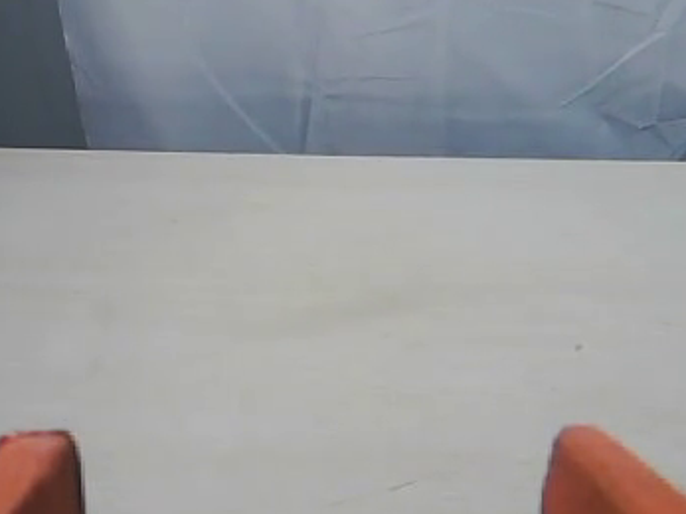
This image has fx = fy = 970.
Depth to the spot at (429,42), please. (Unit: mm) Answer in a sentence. The camera is separated from the spot at (429,42) by 753mm.
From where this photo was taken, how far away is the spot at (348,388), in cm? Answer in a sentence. The camera is separated from the spot at (348,388) by 48cm.
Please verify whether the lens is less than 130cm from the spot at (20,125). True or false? true
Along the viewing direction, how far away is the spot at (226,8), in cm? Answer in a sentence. Relative to the camera, the spot at (226,8) sits at a depth of 77cm.
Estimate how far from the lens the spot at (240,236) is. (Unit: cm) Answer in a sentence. The spot at (240,236) has a depth from the camera of 62cm.
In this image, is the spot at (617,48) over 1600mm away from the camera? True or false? false
